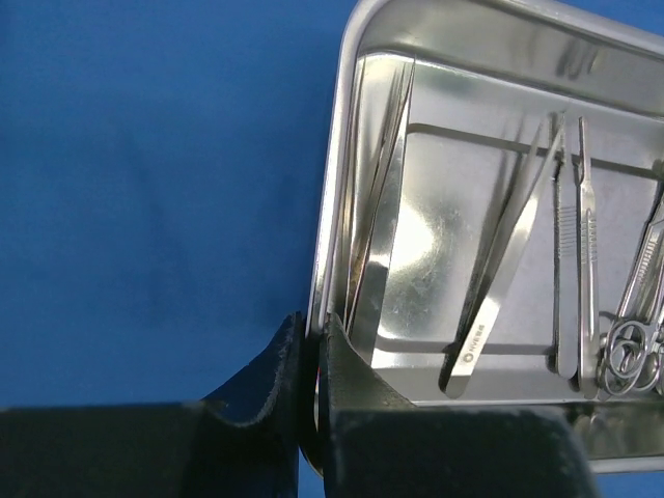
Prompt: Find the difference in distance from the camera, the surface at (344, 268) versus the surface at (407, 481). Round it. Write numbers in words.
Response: fourteen centimetres

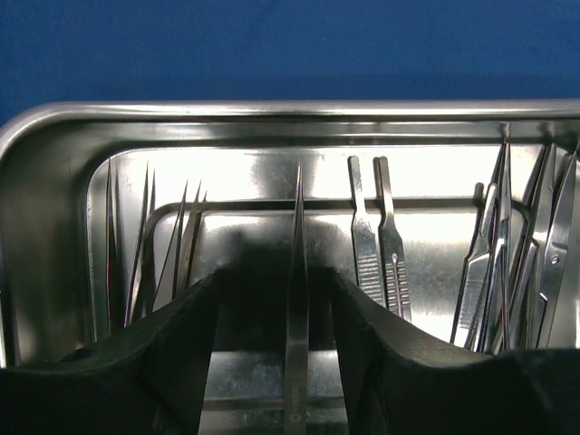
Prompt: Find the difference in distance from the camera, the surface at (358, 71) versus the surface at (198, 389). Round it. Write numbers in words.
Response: four centimetres

